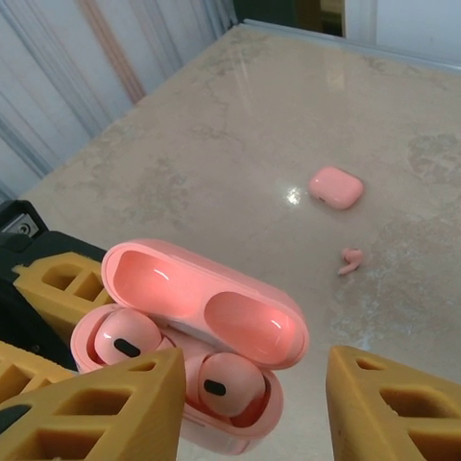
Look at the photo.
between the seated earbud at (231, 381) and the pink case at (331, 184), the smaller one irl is the seated earbud.
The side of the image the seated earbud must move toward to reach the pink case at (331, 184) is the right.
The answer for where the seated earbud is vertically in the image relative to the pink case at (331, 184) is down.
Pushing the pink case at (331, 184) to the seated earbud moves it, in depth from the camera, closer
